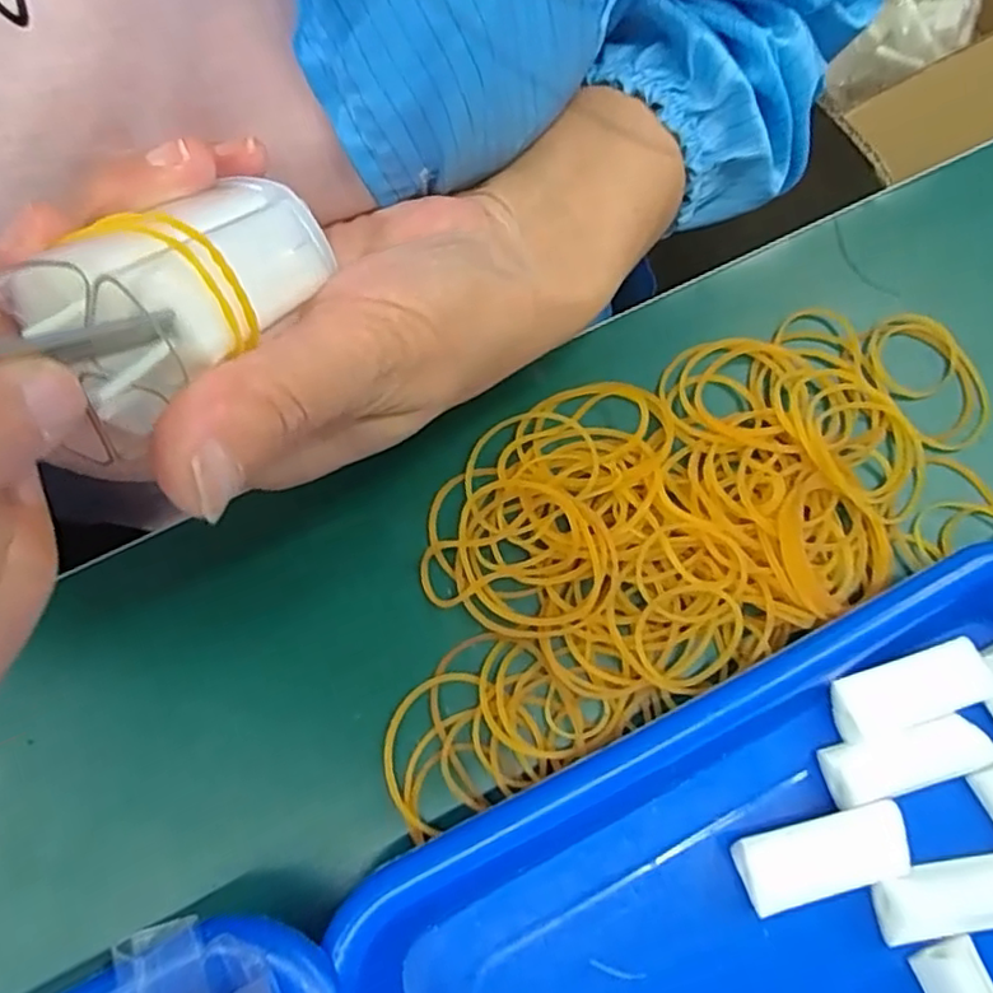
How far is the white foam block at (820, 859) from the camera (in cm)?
20.4
